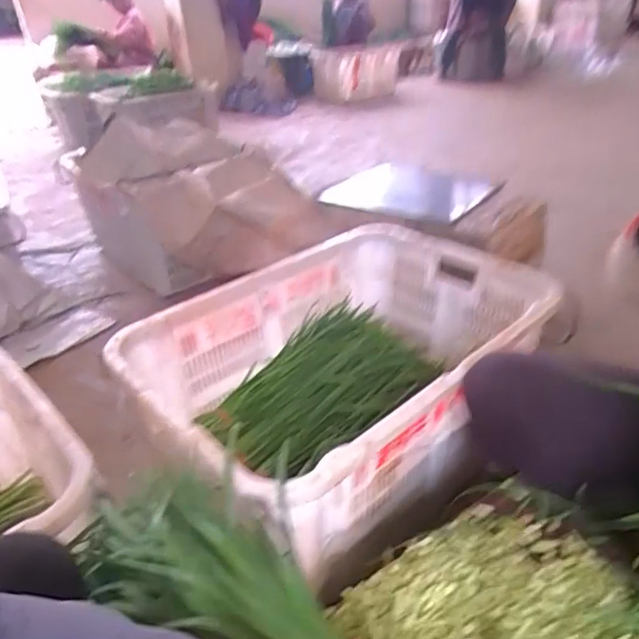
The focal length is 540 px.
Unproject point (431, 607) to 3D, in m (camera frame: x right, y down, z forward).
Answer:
(0.111, 0.286, 0.532)

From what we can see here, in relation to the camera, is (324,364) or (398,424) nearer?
(398,424)

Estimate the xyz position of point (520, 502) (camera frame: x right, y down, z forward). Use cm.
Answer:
(25.5, 23.1, 67.8)

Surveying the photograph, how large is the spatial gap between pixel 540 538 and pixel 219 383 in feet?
2.020

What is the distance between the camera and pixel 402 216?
5.137ft

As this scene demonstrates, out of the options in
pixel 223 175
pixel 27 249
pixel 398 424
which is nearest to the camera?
pixel 398 424

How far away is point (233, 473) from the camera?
60.7 cm

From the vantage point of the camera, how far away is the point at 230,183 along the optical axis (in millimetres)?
1549

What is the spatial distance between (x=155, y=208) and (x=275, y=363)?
609 millimetres

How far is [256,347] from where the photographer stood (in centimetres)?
108.2

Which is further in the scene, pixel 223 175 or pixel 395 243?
pixel 223 175

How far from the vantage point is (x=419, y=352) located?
44.86 inches

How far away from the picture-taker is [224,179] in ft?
5.053

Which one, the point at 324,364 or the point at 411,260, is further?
the point at 411,260

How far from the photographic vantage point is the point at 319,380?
104.5 centimetres

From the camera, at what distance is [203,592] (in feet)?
1.568

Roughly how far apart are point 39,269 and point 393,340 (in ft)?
4.730

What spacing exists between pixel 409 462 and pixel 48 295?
4.089ft

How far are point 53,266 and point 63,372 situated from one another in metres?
0.696

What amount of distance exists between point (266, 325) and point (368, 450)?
50.9 centimetres

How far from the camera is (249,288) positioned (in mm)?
1023

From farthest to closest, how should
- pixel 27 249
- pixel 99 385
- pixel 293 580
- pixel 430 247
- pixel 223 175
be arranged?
pixel 27 249 > pixel 223 175 > pixel 99 385 > pixel 430 247 > pixel 293 580

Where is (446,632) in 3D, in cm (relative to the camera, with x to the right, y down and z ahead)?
(12.2, 30.0, 51.4)
